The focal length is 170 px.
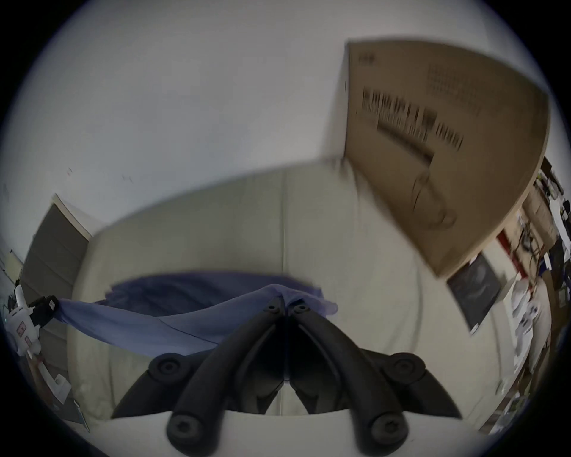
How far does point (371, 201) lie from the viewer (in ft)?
1.45

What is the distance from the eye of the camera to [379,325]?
0.25 metres

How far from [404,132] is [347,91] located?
0.29 meters

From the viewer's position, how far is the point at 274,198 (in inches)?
18.92

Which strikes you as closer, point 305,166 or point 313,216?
point 313,216

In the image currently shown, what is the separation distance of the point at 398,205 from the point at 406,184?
0.221 ft

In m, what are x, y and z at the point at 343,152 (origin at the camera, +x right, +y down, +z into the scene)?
(0.242, -0.316, 0.631)

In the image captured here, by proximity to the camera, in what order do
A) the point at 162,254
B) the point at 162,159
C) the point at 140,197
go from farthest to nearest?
1. the point at 140,197
2. the point at 162,159
3. the point at 162,254

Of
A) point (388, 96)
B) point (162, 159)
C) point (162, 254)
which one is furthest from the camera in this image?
point (162, 159)

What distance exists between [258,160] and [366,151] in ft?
1.26

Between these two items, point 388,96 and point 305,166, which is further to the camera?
point 305,166

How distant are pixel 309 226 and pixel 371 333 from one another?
272mm

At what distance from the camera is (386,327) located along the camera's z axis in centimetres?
24.1

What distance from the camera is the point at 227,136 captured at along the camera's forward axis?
19.32 inches

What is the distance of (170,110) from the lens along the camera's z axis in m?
0.36

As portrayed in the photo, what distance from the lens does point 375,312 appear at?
0.863ft

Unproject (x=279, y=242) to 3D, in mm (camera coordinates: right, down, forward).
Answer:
(-13, 32, 383)

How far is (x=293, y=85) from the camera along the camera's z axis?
0.40m

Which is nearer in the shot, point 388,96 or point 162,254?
point 388,96

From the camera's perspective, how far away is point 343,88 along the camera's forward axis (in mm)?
427

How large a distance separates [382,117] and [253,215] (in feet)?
1.49

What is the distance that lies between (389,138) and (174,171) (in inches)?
28.20

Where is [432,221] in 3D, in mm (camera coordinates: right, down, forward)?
(334, -16, 287)
